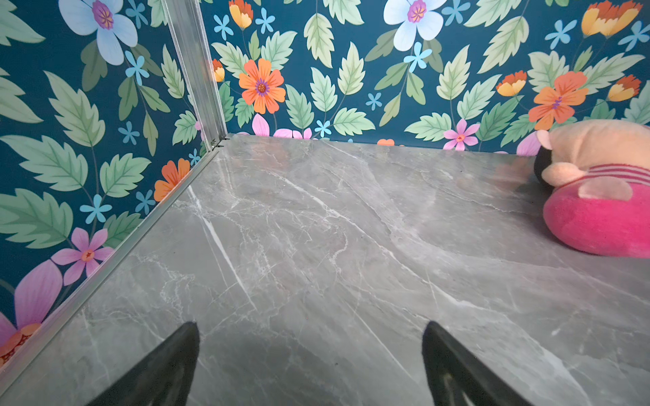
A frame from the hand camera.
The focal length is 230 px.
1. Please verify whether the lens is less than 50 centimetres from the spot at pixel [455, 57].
yep
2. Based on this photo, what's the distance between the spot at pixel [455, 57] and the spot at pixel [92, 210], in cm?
approx. 54.5 centimetres
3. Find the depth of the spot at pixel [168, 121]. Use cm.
approx. 38.3 centimetres
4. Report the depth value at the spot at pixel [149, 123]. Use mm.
approx. 346 millimetres
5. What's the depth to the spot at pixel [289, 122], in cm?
approx. 45.4 centimetres
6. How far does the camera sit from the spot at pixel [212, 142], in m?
approx. 0.484 metres
